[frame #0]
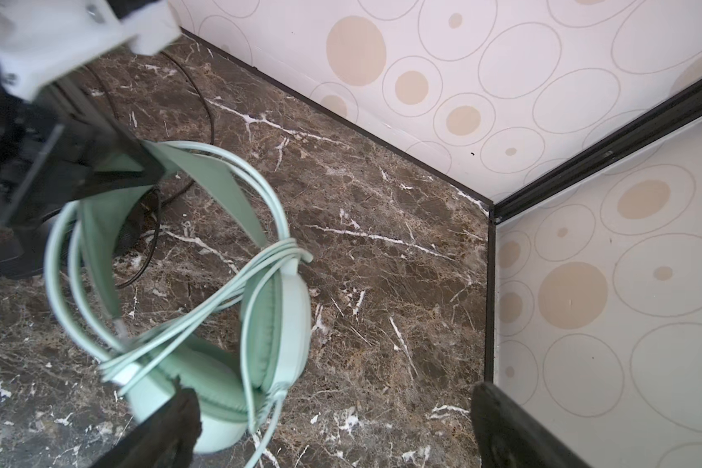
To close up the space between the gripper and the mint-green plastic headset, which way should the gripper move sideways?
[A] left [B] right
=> [A] left
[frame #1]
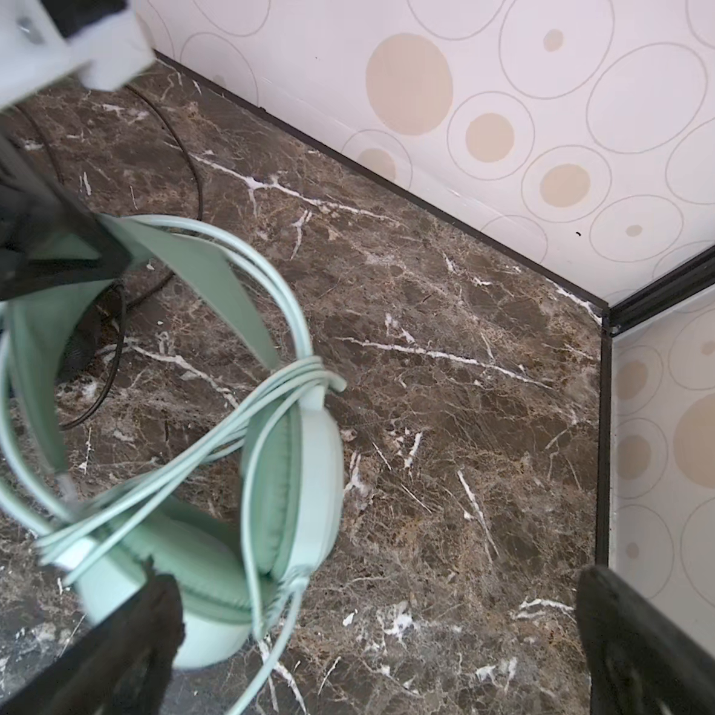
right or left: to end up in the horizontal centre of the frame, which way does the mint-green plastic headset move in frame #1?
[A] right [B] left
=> [A] right
